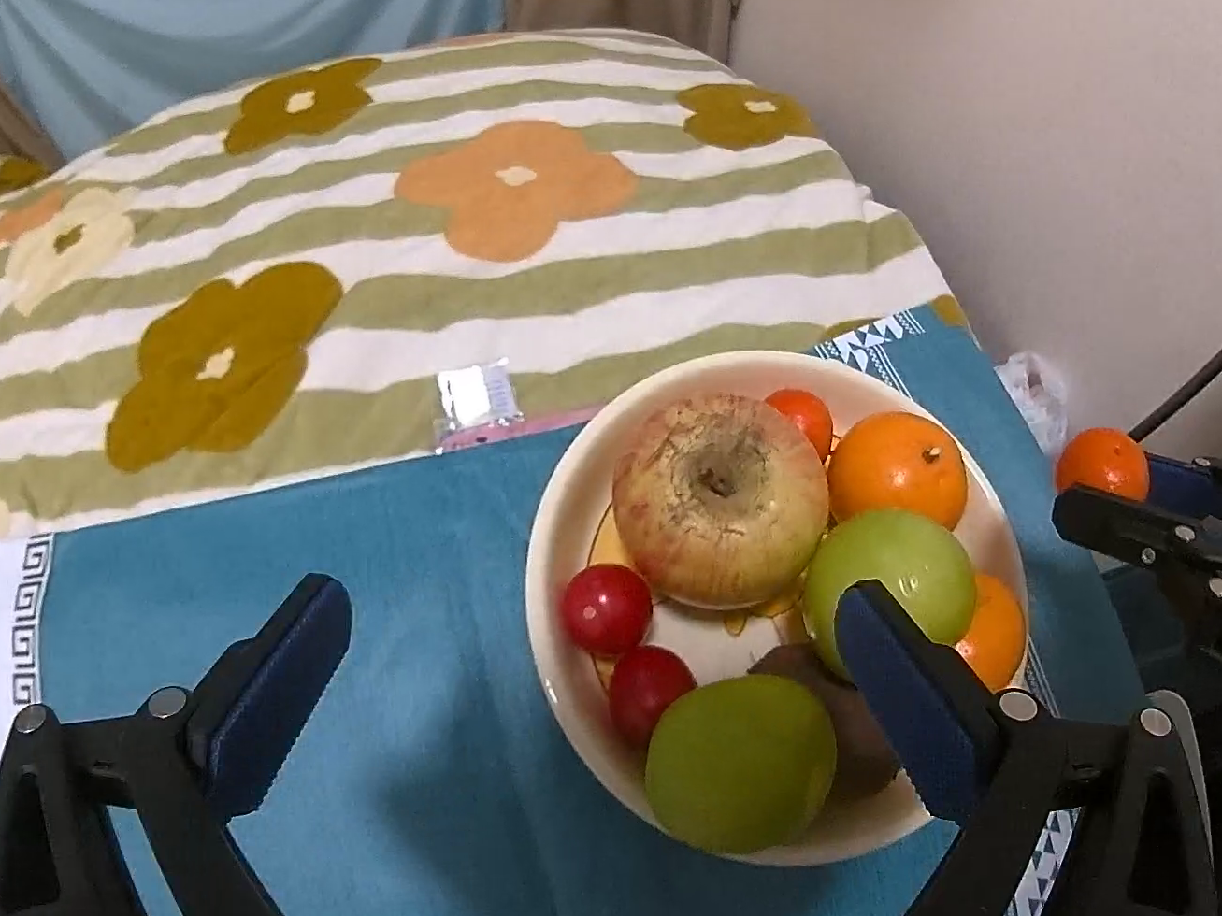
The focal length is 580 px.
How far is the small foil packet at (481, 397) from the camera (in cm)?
49.3
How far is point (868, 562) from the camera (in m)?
0.143
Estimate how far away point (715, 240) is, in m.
0.609
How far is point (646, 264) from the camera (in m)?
0.589
